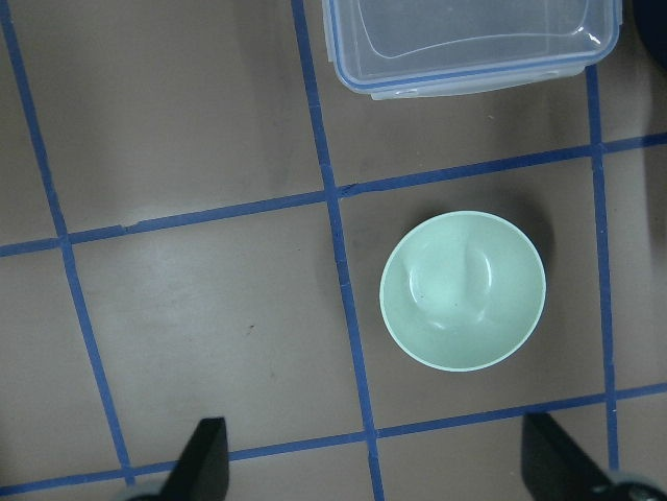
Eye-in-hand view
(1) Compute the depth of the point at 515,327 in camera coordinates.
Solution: around 0.41 m
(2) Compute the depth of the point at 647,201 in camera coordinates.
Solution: around 0.43 m
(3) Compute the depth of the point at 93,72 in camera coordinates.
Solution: around 0.41 m
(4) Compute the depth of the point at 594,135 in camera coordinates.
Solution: around 0.42 m
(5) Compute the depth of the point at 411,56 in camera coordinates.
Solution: around 0.34 m
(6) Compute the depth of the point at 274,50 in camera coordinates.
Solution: around 0.40 m
